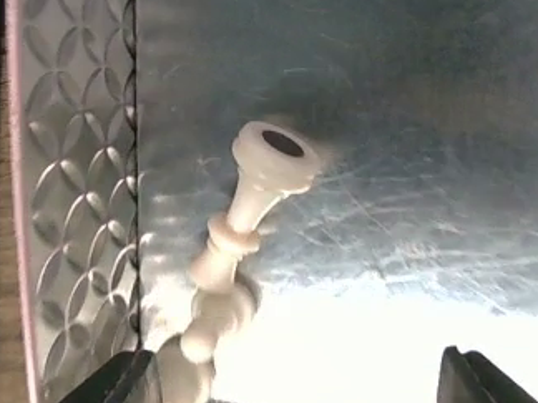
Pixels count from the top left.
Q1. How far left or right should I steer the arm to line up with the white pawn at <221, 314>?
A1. Taken left-right from the claw, the white pawn at <221, 314> is located 1.7cm left.

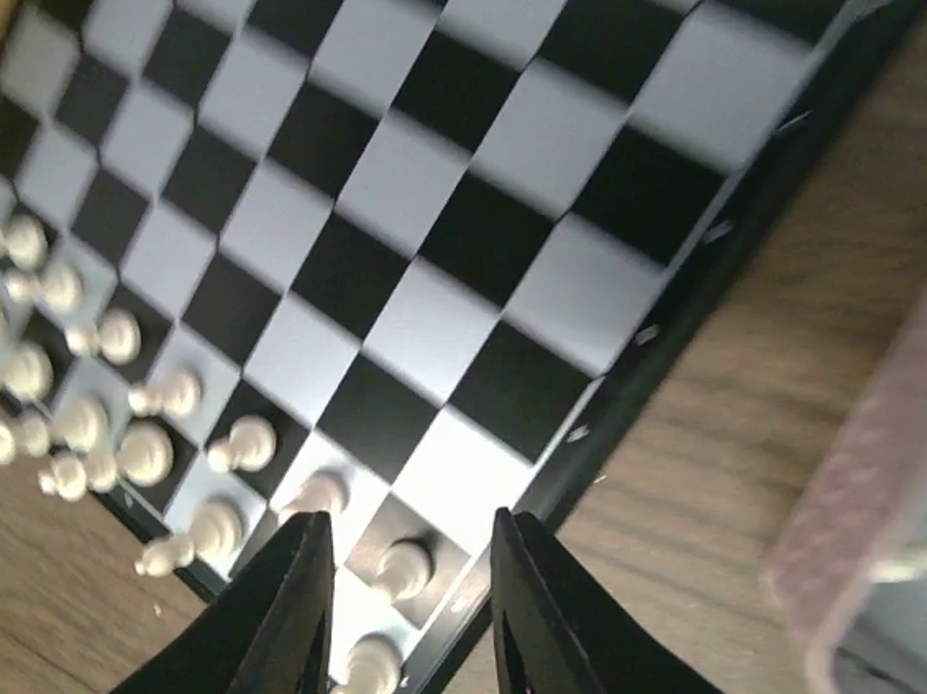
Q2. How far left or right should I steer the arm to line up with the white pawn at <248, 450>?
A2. Taken left-right from the claw, the white pawn at <248, 450> is located 5.1cm left.

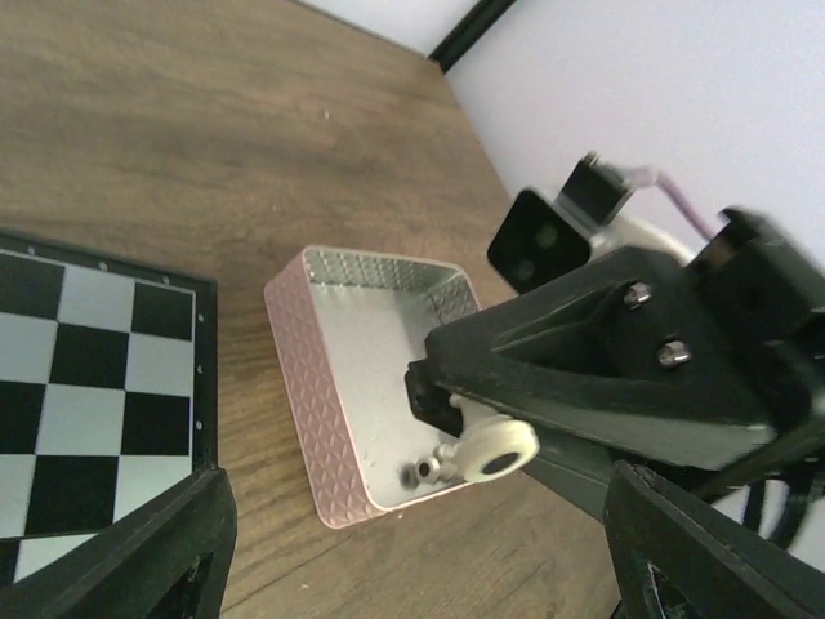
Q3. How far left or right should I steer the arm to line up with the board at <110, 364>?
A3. Taken left-right from the claw, the board at <110, 364> is located 15.1cm left.

